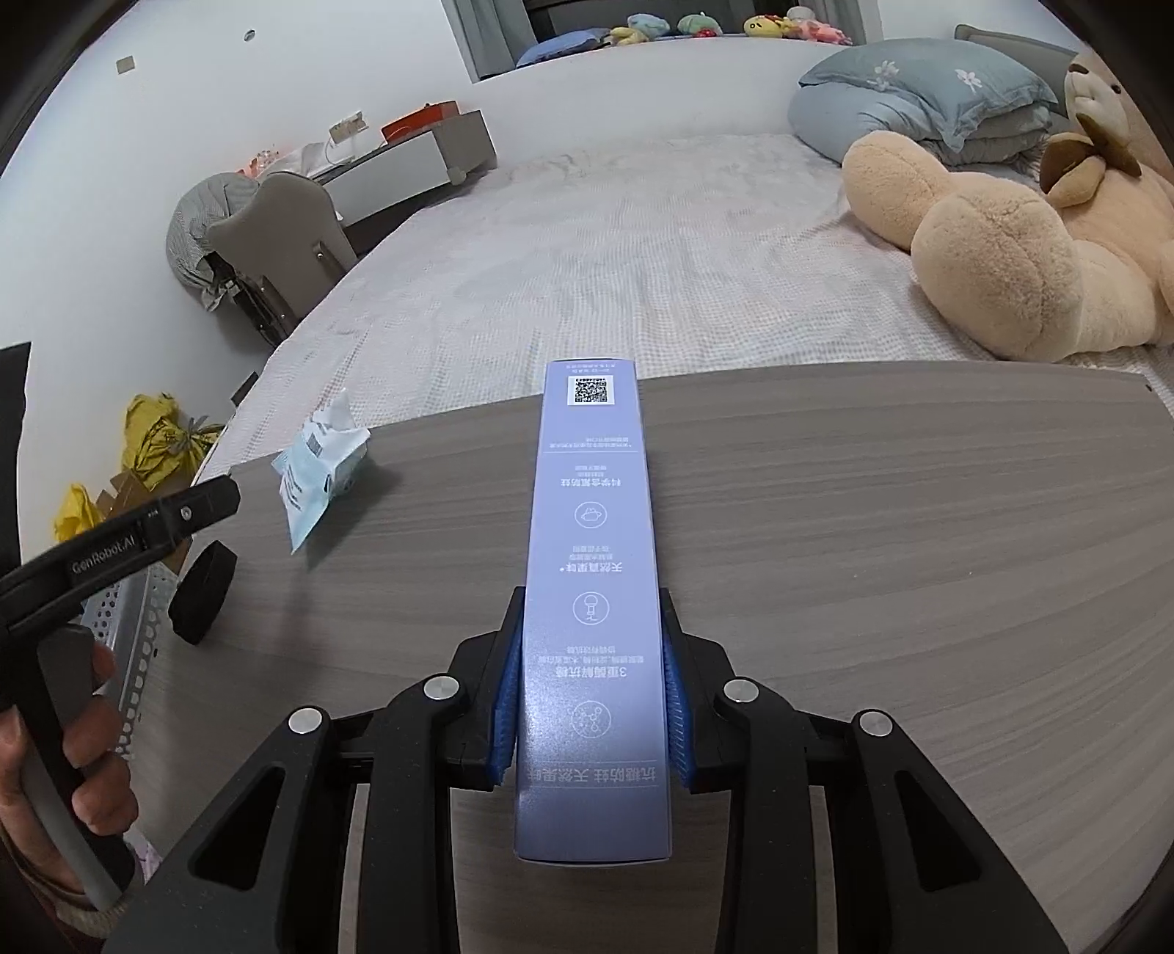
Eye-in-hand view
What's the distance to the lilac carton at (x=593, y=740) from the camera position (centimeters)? That's 8.1 centimeters.
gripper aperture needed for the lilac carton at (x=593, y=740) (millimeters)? Just about 30 millimeters.
